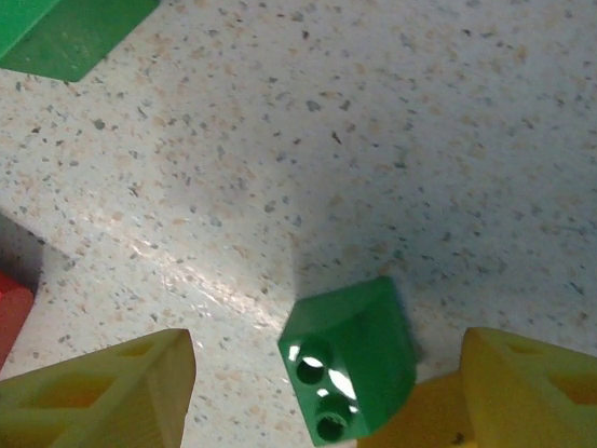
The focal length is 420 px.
Input: Relative distance to fingertips: is the small green brick located at <346, 362> or the orange brick located at <421, 421> closer?
Output: the small green brick
